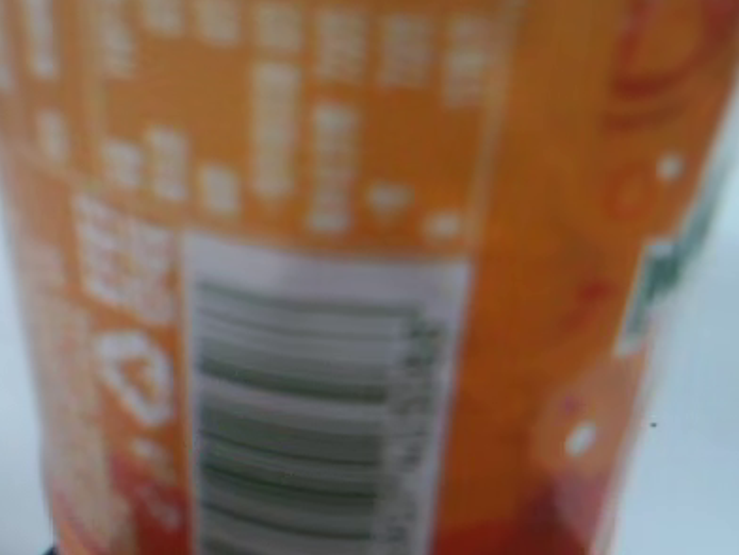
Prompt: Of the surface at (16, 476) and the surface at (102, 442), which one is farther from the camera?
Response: Of the pair the surface at (102, 442) and the surface at (16, 476), the one farther out is the surface at (16, 476).

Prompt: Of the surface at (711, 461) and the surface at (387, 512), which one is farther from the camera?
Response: Of the pair the surface at (387, 512) and the surface at (711, 461), the one farther out is the surface at (711, 461).

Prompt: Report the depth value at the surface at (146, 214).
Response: The surface at (146, 214) sits 2.0 inches from the camera.

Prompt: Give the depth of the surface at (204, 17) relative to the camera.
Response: In camera coordinates, the surface at (204, 17) has a depth of 1.7 inches.

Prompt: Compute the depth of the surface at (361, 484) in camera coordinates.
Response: The estimated depth of the surface at (361, 484) from the camera is 2.2 inches.

